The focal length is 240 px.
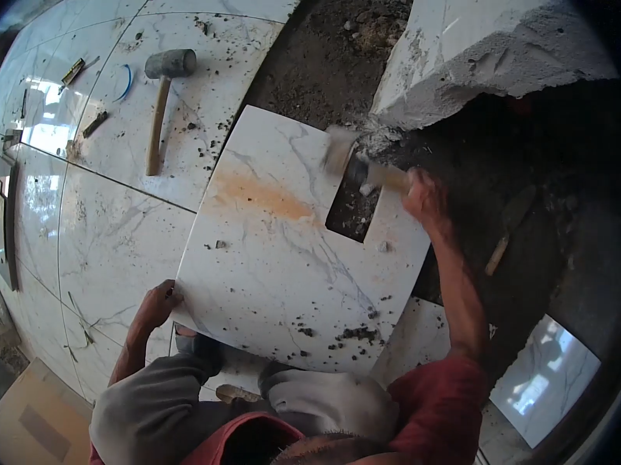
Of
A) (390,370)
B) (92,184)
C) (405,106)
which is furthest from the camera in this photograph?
(390,370)

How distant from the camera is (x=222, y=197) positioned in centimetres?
44.8

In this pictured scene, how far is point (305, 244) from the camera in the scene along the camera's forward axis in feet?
1.547

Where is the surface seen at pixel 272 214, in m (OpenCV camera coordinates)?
(-0.074, -0.035, 0.460)

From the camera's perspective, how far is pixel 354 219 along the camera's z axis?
51.9 cm

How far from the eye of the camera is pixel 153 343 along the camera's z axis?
0.514 m

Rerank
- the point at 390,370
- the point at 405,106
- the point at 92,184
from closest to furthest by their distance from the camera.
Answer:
the point at 405,106 < the point at 92,184 < the point at 390,370

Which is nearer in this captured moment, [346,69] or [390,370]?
[346,69]

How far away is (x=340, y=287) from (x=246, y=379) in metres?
0.392

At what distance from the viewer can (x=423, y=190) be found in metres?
0.387

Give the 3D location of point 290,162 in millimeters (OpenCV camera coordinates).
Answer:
(-38, -141, 461)

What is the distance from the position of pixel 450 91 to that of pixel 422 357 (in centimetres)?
69.7

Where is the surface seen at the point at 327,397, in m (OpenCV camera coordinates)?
(0.022, 0.183, 0.219)

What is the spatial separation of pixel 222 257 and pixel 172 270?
16.1cm

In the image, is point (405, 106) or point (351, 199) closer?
point (405, 106)

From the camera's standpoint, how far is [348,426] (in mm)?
174

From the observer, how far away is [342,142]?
0.395m

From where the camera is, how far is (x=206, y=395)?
1.661 feet

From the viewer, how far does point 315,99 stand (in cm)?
46.4

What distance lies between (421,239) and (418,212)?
0.417ft

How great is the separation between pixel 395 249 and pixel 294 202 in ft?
0.784

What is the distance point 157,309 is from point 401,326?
1.867ft

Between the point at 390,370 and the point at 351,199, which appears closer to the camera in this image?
the point at 351,199
